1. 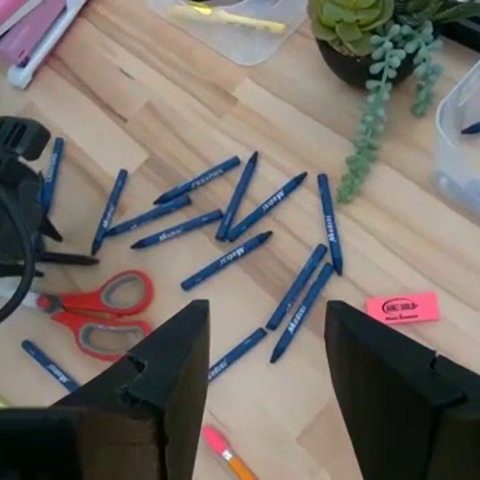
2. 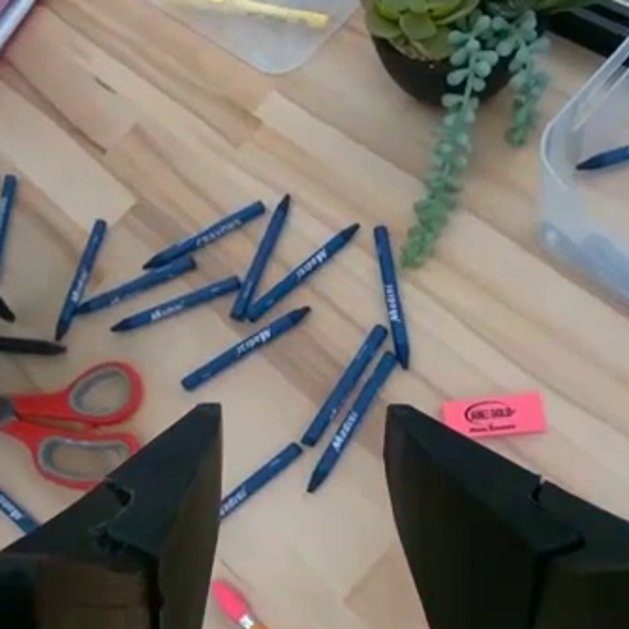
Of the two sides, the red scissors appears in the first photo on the left.
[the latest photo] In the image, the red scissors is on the left.
